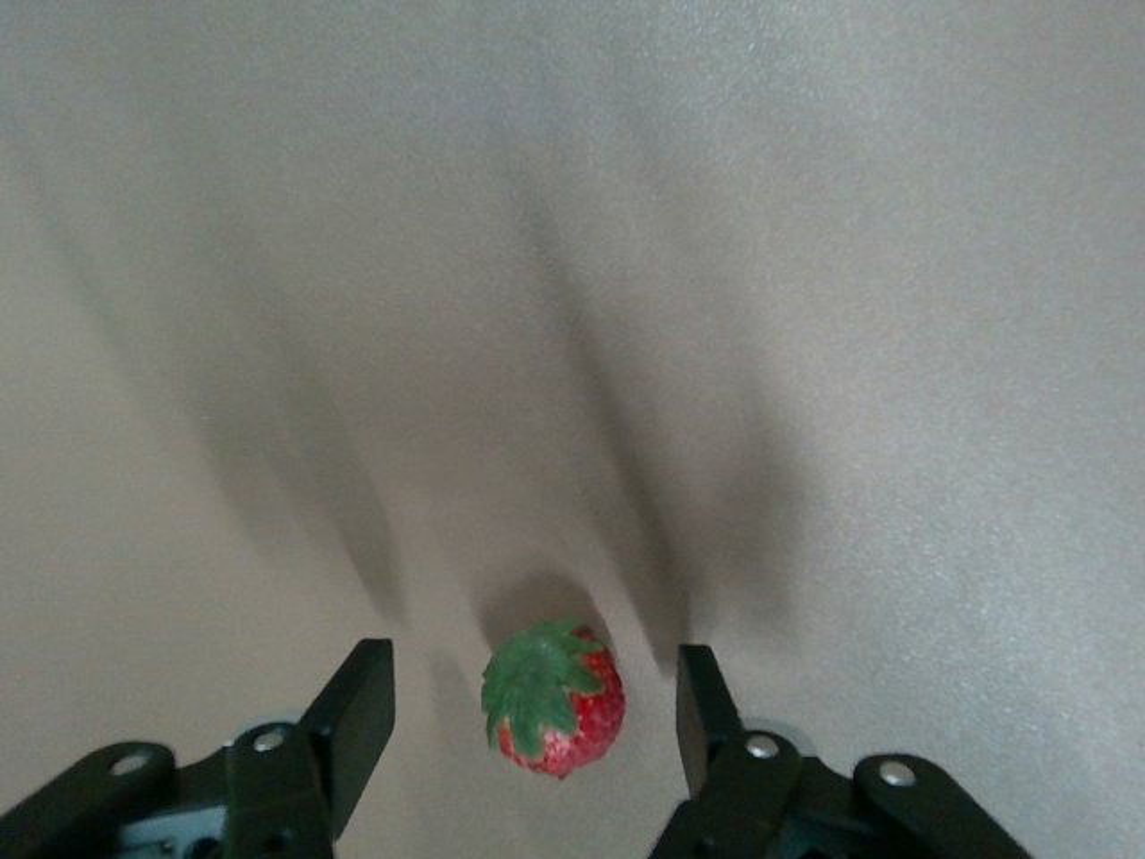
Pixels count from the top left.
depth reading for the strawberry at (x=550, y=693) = 15 cm
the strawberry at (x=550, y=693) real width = 3 cm
